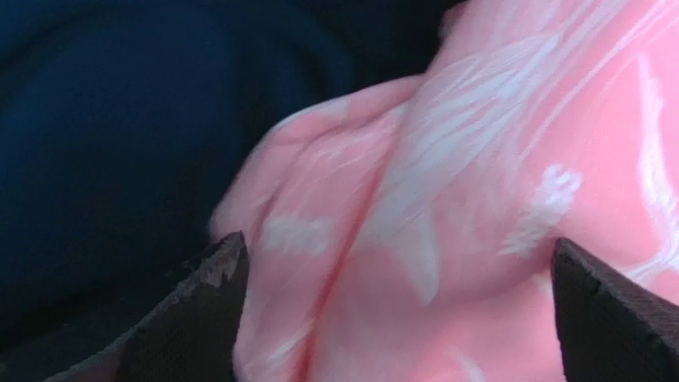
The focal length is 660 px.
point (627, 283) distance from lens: 11.2 centimeters.
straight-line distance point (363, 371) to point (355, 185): 4.3 centimeters.
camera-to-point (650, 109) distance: 13.6 centimeters.
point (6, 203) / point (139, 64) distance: 3.8 centimeters.
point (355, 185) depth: 15.6 centimeters.
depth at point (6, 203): 13.5 centimeters.
